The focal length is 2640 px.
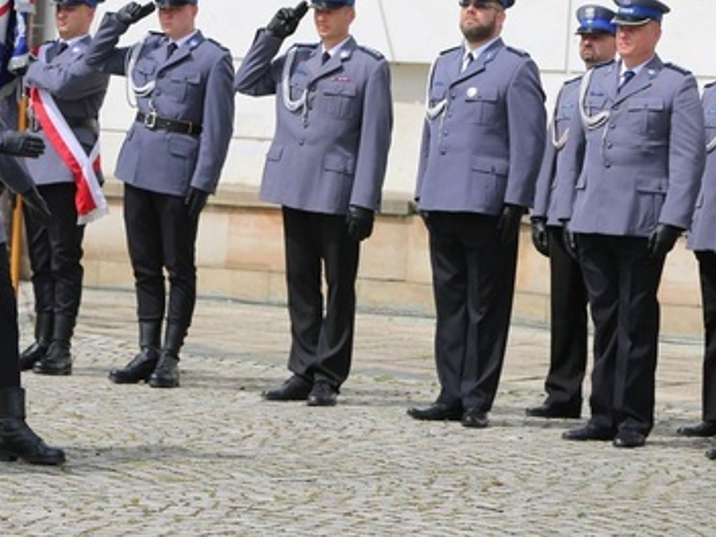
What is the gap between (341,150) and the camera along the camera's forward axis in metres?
11.7

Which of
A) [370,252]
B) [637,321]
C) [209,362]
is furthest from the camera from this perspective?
[370,252]

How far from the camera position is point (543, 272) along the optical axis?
15589mm

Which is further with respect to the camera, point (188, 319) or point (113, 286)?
point (113, 286)

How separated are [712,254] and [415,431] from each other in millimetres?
1671

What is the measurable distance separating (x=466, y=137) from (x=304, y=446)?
1.83m

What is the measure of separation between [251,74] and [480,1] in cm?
127

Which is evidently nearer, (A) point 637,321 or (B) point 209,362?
(A) point 637,321

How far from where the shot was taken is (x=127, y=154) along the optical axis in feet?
40.2

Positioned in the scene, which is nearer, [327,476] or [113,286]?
[327,476]

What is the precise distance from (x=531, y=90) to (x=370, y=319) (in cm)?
460

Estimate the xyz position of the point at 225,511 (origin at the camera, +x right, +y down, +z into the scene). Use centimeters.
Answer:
(-42, 78, 845)

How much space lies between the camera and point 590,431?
11.0 meters

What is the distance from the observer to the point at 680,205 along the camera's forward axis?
10.9 metres

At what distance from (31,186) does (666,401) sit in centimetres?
414

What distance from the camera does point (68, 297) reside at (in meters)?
12.2

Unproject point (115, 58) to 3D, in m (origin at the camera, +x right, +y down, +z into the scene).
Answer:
(-1.14, -0.99, 12.37)

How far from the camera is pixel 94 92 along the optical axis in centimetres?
1244

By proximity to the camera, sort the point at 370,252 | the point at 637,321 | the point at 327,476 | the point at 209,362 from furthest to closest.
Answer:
the point at 370,252 > the point at 209,362 > the point at 637,321 > the point at 327,476

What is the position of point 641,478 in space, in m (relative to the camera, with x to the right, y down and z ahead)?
(1.05, 0.78, 9.87)

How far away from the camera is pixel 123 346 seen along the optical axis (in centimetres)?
1362

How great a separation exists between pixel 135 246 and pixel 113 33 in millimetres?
1001

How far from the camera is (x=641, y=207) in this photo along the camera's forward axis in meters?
11.0
